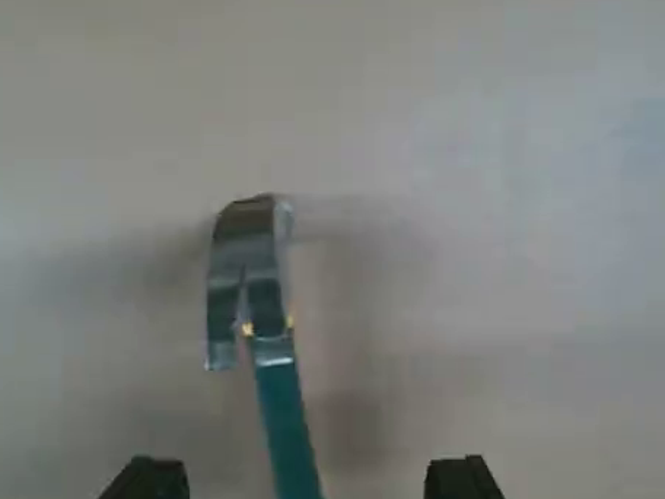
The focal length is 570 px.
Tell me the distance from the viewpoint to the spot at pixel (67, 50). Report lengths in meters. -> Its depth is about 0.253 m.
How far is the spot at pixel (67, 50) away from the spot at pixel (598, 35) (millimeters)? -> Approximately 231 mm.
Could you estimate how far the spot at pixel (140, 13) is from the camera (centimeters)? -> It's about 25.1 cm away.
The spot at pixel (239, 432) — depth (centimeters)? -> 25.7 cm or so.
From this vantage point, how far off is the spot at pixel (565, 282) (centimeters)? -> Maybe 25.3 cm.
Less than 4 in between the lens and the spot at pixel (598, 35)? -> no
